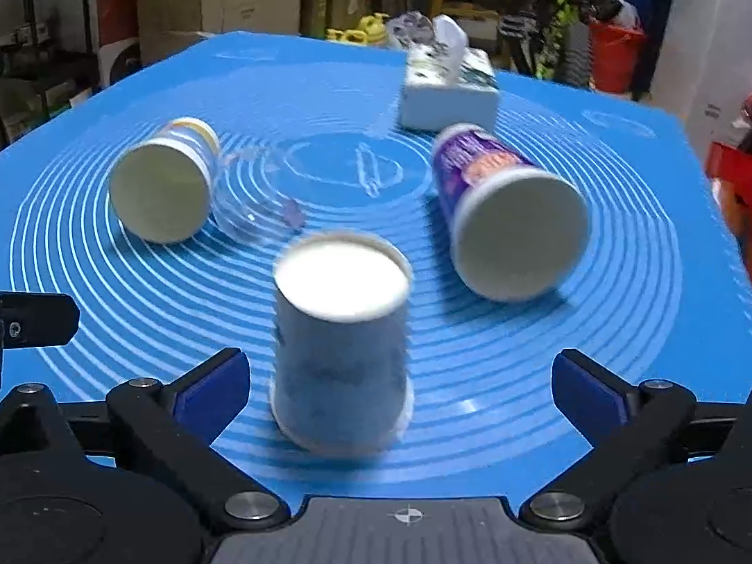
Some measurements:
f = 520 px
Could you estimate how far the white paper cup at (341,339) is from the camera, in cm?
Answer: 18 cm
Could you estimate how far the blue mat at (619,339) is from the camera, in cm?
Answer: 28 cm
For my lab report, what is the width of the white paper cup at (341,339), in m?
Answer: 0.05 m
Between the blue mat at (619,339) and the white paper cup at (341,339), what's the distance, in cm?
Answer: 18 cm
